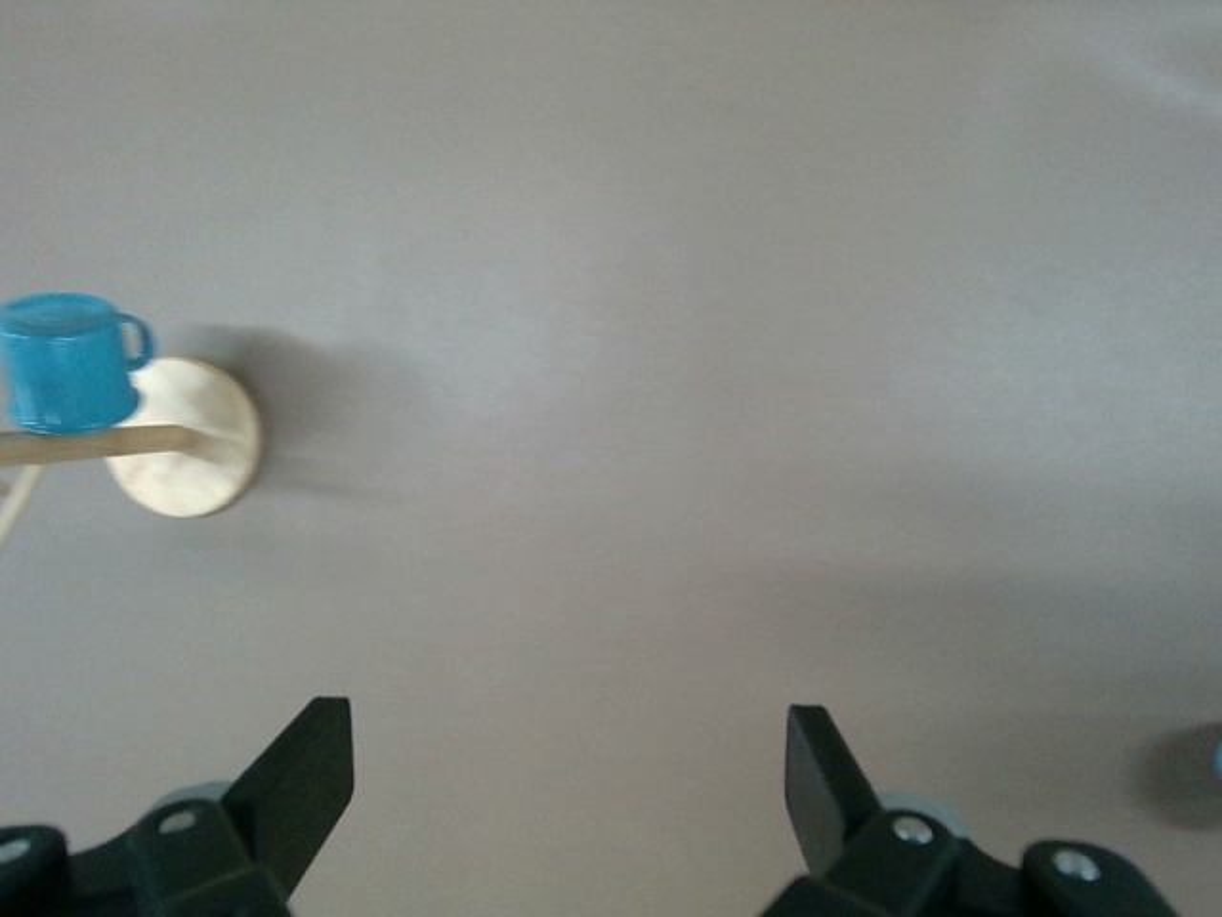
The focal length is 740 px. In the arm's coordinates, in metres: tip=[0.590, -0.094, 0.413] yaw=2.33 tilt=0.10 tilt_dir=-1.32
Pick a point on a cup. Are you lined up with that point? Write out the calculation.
Cup: pixel (73, 352)
Going straight down, the gripper lands at: (654, 525)
Gap right in the image: about -0.345 m
Gap up in the image: about 0.127 m
Image right, in the arm's axes = (cos(yaw), sin(yaw)) = (cos(2.33), sin(2.33)) = (-0.688, 0.725)
Image up, in the arm's axes = (-sin(yaw), cos(yaw)) = (-0.725, -0.688)
Move = gap right * image right + gap up * image up = -0.345 * (-0.688, 0.725) + 0.127 * (-0.725, -0.688) = (0.145, -0.338) m
Target = tip + move = (0.590, -0.094) + (0.145, -0.338) = (0.735, -0.432) m
Distance to move = sqrt(0.145^2 + (-0.338)^2) = 0.368 m
Lined up (within 0.02 m)? 0.368 >= 0.02, so no
